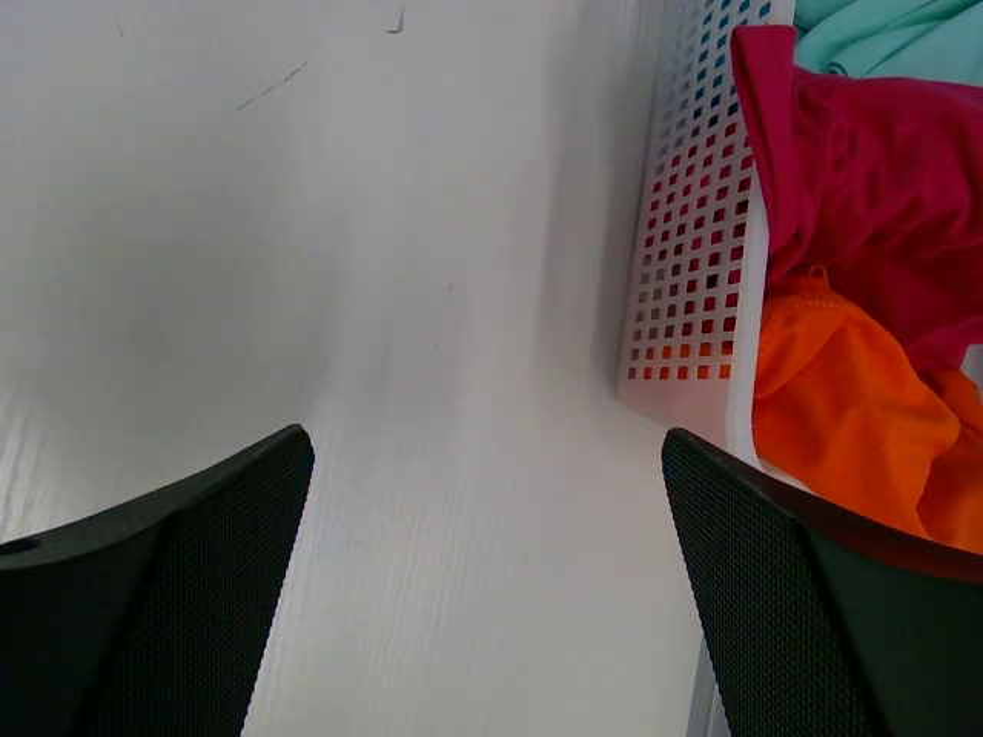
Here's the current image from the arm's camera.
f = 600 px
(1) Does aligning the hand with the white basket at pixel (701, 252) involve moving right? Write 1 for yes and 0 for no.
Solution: 1
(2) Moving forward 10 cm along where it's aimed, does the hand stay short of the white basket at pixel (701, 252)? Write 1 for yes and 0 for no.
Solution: 1
